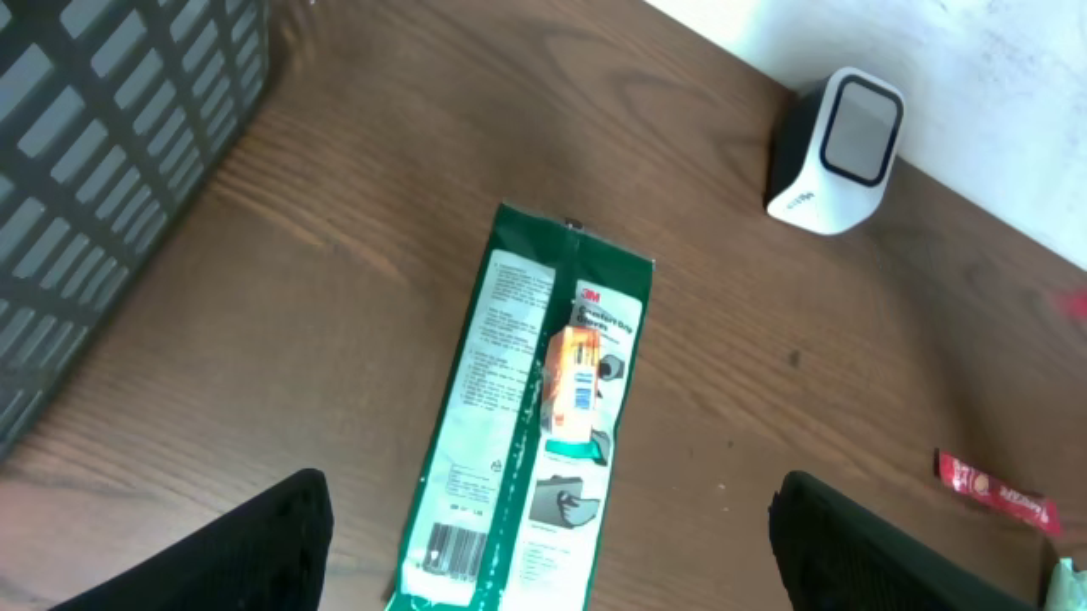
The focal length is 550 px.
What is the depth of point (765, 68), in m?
0.556
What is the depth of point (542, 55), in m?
0.475
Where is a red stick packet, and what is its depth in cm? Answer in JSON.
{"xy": [972, 482], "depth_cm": 52.9}
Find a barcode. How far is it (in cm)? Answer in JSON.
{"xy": [454, 549], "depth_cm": 35.7}
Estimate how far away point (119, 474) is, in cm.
32.0
